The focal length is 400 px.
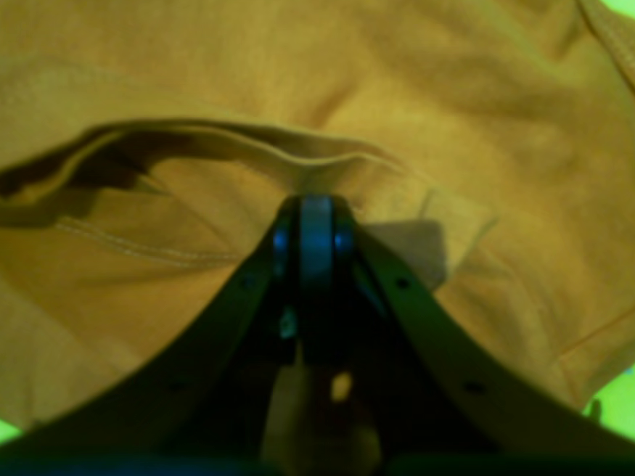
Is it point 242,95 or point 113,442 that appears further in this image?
point 242,95

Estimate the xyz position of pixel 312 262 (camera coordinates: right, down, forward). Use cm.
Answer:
(-0.1, 0.6, 9.4)

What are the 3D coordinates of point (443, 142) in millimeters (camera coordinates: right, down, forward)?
(39, -29, 122)

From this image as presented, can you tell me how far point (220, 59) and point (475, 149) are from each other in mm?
83

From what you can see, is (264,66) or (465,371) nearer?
(465,371)

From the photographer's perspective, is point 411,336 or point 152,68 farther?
point 152,68

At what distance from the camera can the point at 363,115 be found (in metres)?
0.122

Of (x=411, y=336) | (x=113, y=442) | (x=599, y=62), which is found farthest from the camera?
(x=599, y=62)

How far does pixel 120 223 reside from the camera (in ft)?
0.403

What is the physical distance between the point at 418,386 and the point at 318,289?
0.117ft

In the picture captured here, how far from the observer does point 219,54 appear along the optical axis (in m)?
0.122

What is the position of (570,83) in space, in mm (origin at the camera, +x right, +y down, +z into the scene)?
(76, -46, 118)

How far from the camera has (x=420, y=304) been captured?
0.078 metres

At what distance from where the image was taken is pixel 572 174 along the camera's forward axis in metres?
0.122

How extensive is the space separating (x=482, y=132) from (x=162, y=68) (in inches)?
3.98

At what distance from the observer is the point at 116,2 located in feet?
0.395

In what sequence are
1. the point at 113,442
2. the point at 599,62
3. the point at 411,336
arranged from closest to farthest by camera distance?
the point at 113,442 → the point at 411,336 → the point at 599,62

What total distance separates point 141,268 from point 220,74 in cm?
6.5

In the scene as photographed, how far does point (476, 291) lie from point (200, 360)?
84mm

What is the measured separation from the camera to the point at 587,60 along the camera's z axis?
0.390 ft

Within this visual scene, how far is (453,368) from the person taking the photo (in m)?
0.061

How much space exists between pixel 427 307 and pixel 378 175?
0.168ft

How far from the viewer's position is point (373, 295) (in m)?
0.086
